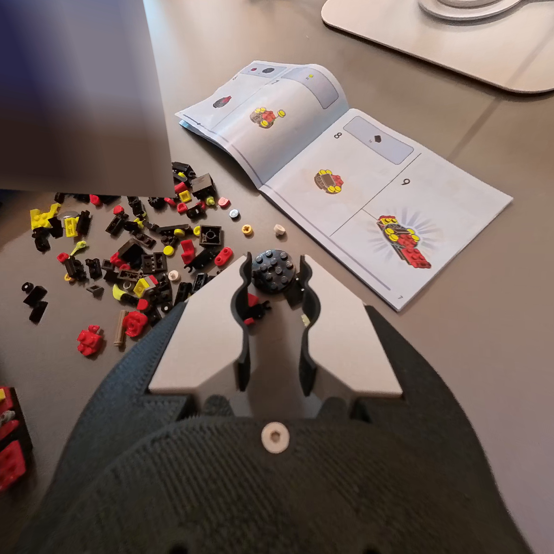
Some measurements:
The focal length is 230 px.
the spot at [548, 324] camera range (meters):
0.125
nearer to lens (the spot at [236, 278] / the spot at [183, 79]):
spot at [236, 278]
viewer distance to the spot at [487, 138] (meters):
0.165
the spot at [530, 178] distance from lens (meters):
0.150
the spot at [269, 336] or the spot at [75, 467] in front:
spot at [75, 467]
